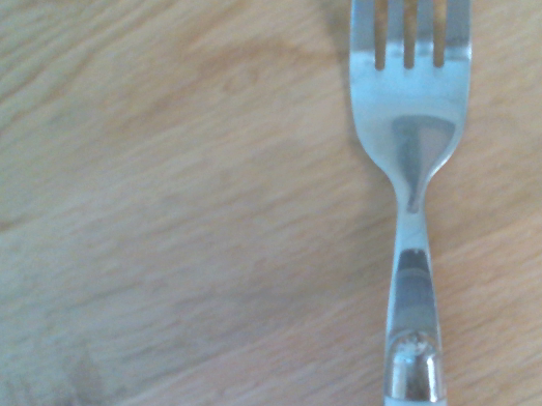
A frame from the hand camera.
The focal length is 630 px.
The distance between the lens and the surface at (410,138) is 15 cm.
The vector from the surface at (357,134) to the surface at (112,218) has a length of 6 cm.
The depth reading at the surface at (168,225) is 16 cm.
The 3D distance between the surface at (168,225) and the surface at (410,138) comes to 6 cm.
